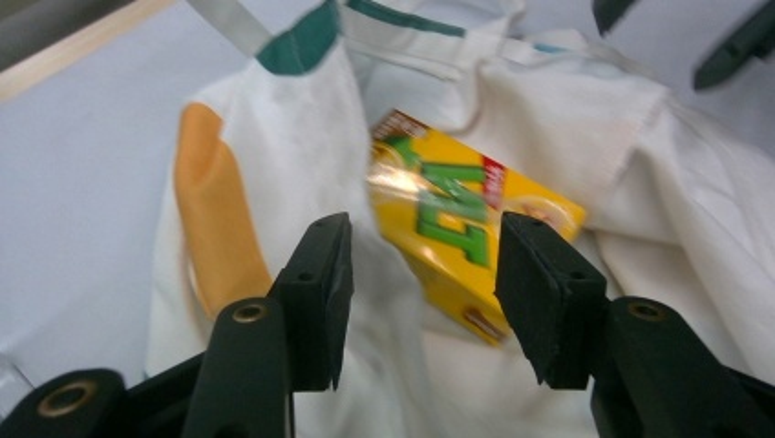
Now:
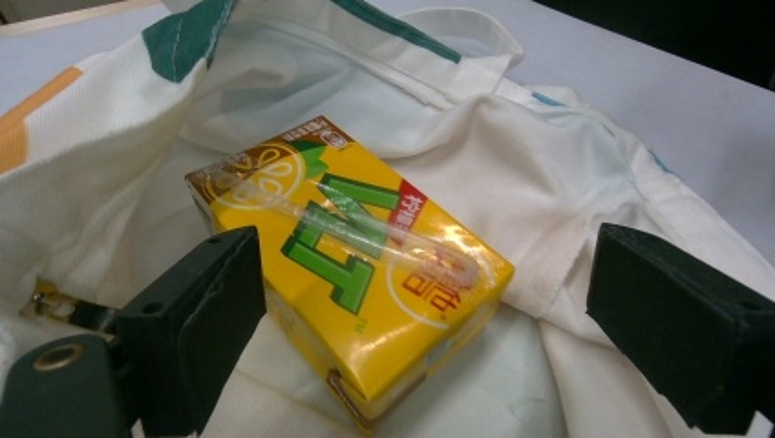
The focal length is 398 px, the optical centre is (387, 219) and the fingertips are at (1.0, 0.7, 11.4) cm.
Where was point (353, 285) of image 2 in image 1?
[475, 246]
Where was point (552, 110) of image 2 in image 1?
[547, 58]
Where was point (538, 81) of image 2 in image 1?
[543, 26]
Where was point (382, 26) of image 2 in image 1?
[395, 21]
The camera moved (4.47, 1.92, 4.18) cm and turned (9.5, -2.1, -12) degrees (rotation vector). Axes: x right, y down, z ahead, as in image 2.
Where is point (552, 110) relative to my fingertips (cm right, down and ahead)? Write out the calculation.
Same point in image 1: (547, 58)
Lens distortion: small
Corrected for the turn = (547, 58) rotated by (-9.5, 2.1, 12) degrees = (579, 165)
Parallax in y = 165 - 110 = 55 px
Pixels from centre = 165 - 219 = -54 px
Depth = (focal length · move down - pixels from centre · move ahead) / parallax = (398 · 1.92 - (-54) · 4.18) / 55 = (764.16 - (-225.72)) / 55 = 989.88 / 55 = 18.0 cm
Right of the camera = (x - centre x) · depth / focal length = (552 - 387) · 18.0 / 398 = 7.5 cm
Down from the camera = (y - centre y) · depth / focal length = (110 - 219) · 18.0 / 398 = -4.9 cm
Offset = (right, down, depth) - fingertips = (7.5, -4.9, 18.0) - (1.0, 0.7, 11.4) = (6.5, -5.6, 6.6) cm
Would closing now pinch that exact spot? no
